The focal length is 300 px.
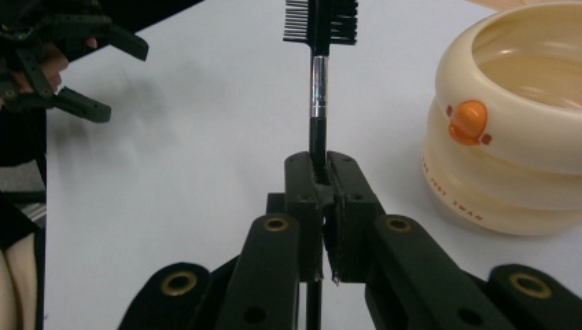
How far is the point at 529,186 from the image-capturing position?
141mm

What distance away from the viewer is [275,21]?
0.40m

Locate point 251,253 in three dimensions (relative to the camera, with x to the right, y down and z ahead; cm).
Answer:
(-0.8, 1.9, 6.4)

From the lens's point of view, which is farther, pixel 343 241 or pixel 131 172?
pixel 131 172

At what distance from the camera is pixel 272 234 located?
7.0cm

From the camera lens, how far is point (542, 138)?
4.74 inches

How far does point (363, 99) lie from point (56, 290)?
305 mm

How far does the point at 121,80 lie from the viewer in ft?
1.30

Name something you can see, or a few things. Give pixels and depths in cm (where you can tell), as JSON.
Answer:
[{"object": "cup", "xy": [512, 146], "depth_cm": 12.8}, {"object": "handle", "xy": [316, 138]}]

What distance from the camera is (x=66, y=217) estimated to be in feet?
0.91

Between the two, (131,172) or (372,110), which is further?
(131,172)

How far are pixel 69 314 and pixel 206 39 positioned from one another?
347mm

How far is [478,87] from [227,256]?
187 millimetres

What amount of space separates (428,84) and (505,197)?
0.15 meters

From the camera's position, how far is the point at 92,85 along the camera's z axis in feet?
1.32

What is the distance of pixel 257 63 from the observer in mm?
352

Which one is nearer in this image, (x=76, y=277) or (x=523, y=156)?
(x=523, y=156)

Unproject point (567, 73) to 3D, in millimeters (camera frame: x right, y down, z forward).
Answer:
(157, -52, 167)
